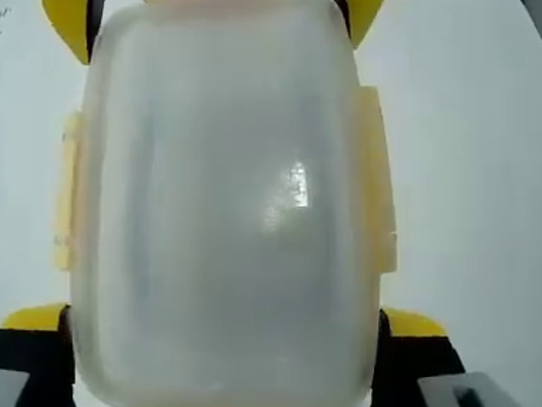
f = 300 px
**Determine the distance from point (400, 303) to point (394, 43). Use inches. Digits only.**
6.8

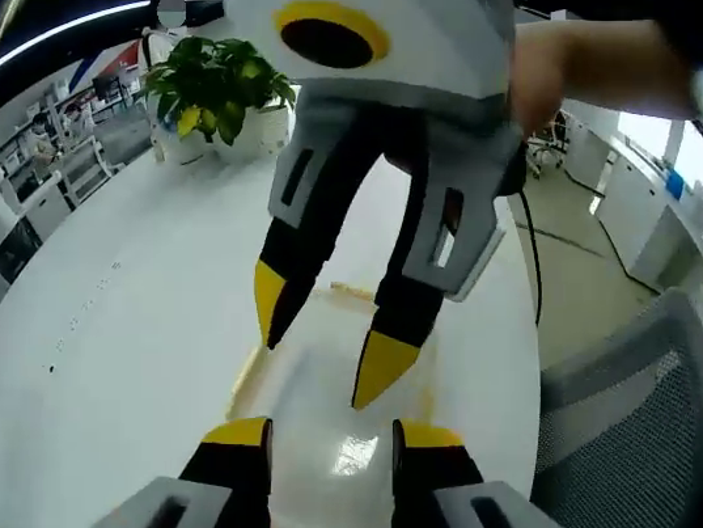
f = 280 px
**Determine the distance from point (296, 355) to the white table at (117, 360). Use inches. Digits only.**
9.1

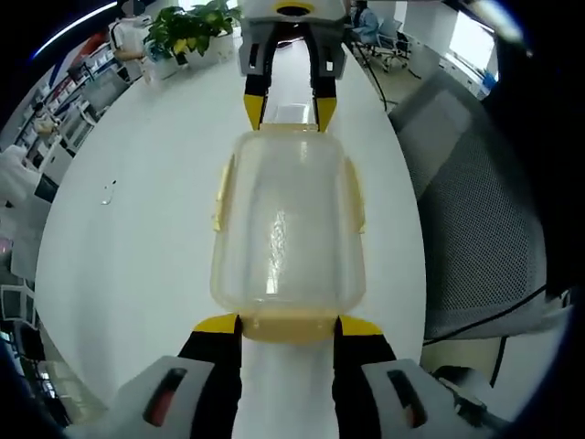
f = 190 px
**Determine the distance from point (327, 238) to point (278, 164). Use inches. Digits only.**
3.6

